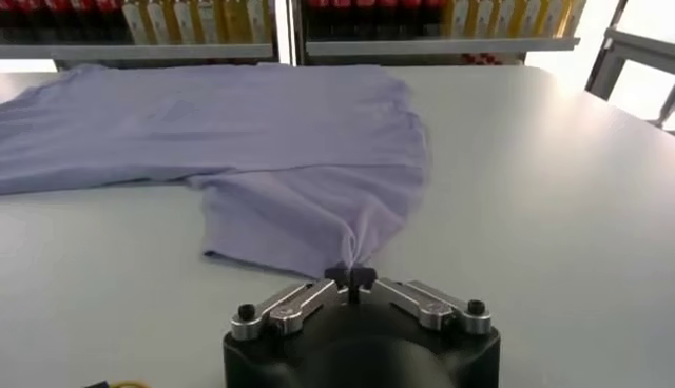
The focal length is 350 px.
(1) How far back from point <524, 319> is the T-shirt at <306, 158> along the optical axis in cm? Leave out the unit.
Solution: 14.7
(2) is point <101, 129> more distant from the lens than point <600, 93>
Solution: No.
(3) Checking: how far is point <44, 107> from the T-shirt at <306, 158> in cm? Leave out the unit.
Solution: 39.0
(4) How far back from the lens is point <44, 107> in cm? Leave out the unit.
Solution: 46.6
(5) Looking at this photo, what's the depth of point <321, 40> in cm? Leave out the unit.
Solution: 106.5
(6) what depth is point <534, 75> at
[cm] Leave out the unit.
Solution: 57.9
(7) How far away does point <366, 22> sit from the point where this was shot in cm? Leave out the unit.
Solution: 106.6
